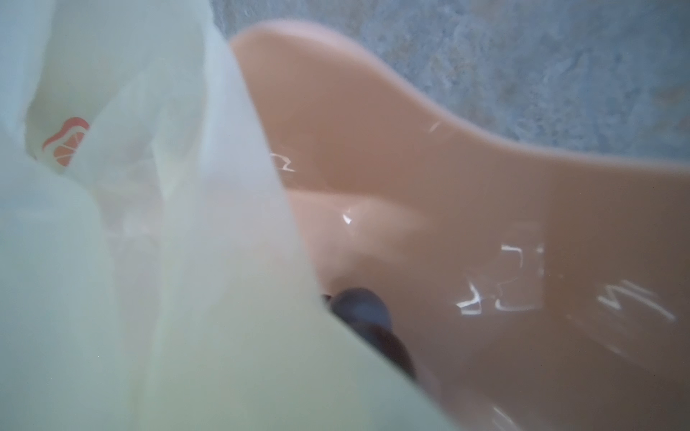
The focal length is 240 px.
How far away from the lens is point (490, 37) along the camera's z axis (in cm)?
9.1

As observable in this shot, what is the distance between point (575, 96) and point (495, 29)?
36 millimetres

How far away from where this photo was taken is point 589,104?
0.083 metres

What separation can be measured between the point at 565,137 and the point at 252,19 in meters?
0.134

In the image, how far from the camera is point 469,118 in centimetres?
9.5

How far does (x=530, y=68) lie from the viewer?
0.088 meters

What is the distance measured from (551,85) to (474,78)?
2.5 centimetres

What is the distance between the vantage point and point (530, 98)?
0.089 m

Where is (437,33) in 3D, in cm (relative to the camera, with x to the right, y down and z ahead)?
(4.4, -6.8, 9.6)

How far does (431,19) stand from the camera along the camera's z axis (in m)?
0.097

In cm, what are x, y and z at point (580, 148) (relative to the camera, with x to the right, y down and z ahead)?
(8.9, -2.2, 8.4)

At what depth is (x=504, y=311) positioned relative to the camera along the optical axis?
8.1cm

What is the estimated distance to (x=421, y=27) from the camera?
9.8 centimetres

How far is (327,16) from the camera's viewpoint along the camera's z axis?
10.8cm

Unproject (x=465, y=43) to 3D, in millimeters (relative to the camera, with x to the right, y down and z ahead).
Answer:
(54, -63, 94)
